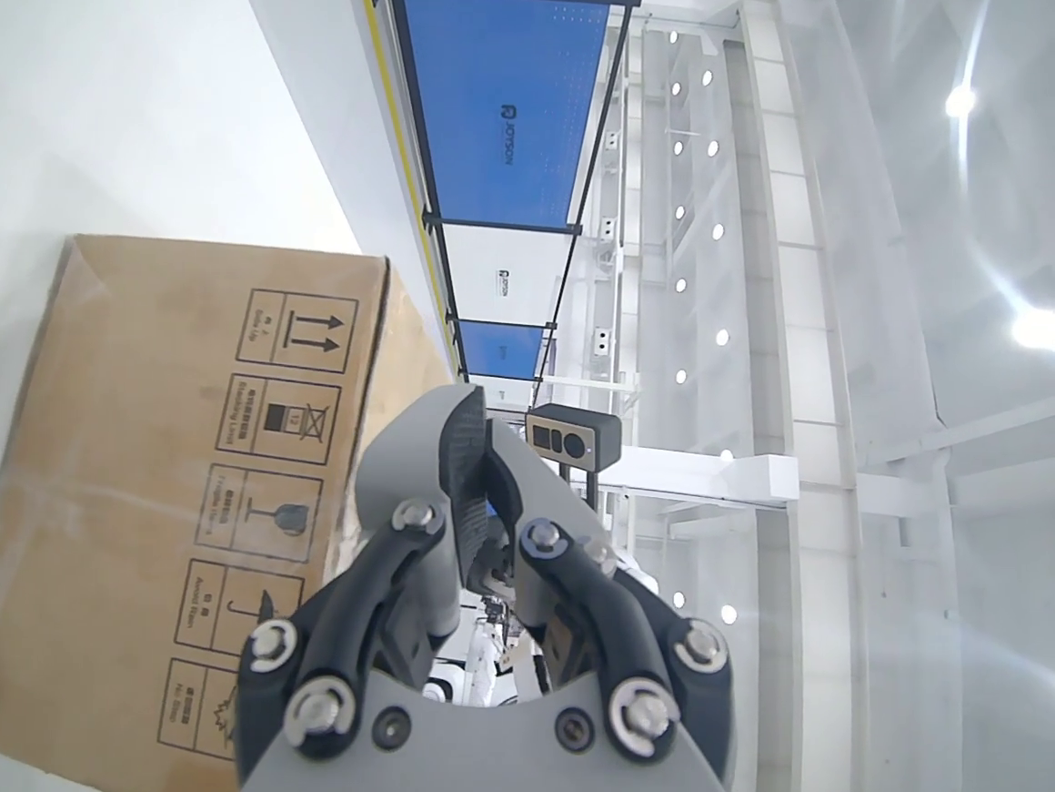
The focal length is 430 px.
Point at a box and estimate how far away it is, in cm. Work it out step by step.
Position in the image: (204, 397)
Endpoints: (105, 791), (278, 249)
Size in the image = √((278 - 105)² + (791 - 249)²) = 569 px
Actual size ≈ 24.0 cm
Distance from the camera = focal length · actual size / size in the image = 430 · 24.0 / 569 = 18.1 cm
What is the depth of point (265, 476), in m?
0.18
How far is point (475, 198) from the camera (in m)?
2.94
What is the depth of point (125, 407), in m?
0.18
